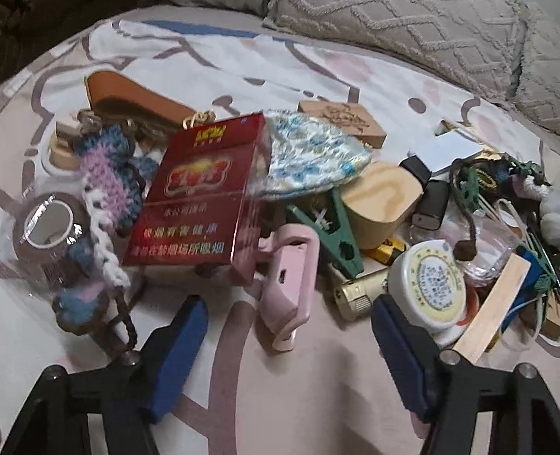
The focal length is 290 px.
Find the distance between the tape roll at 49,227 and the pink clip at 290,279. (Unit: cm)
11.9 cm

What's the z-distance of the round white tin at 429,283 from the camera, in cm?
13.9 cm

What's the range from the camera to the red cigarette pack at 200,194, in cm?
12.2 cm

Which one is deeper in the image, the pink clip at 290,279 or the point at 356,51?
the point at 356,51

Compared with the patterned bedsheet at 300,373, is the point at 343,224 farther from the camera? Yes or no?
yes

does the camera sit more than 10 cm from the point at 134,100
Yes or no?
yes

